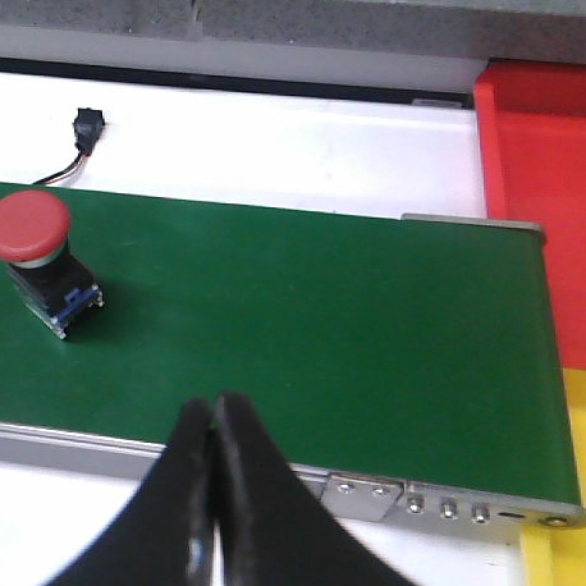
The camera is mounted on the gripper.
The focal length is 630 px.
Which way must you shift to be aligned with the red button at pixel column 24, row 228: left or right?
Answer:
left
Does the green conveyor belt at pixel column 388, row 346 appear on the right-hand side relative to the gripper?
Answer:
yes
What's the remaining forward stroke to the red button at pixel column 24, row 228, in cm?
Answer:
about 15.2 cm
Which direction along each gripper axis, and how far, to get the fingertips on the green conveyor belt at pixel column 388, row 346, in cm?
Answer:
right 8.6 cm, then down 7.5 cm, then forward 18.9 cm
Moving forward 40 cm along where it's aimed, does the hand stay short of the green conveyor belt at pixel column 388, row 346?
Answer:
no
